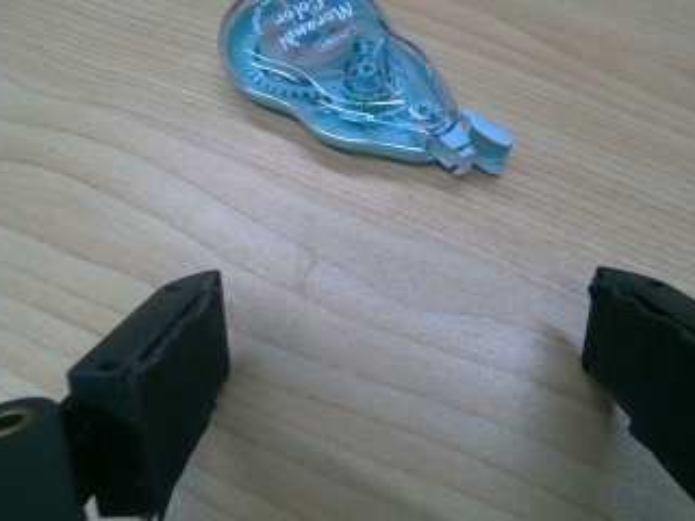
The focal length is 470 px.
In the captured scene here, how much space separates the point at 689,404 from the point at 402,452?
5.1 centimetres

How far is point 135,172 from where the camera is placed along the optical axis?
0.131m

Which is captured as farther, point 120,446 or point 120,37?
point 120,37

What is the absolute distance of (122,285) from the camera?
0.375ft

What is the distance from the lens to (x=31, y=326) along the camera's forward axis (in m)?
0.110

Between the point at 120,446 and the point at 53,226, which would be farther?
the point at 53,226

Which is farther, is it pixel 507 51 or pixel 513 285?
pixel 507 51

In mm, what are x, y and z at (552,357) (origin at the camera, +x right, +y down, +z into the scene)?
(45, 21, 102)

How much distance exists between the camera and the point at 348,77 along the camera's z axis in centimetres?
13.3

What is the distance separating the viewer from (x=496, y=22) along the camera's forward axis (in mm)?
160

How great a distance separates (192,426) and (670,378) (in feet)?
0.233

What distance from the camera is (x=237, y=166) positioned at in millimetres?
131

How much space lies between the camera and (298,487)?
9.2cm

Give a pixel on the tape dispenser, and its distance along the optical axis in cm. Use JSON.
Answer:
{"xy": [350, 77], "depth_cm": 13.2}

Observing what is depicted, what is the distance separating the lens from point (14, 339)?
10.9cm

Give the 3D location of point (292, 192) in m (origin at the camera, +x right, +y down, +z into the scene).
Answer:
(-0.015, -0.018, 0.126)

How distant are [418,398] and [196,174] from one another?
0.083 metres

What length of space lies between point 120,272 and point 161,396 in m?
0.062
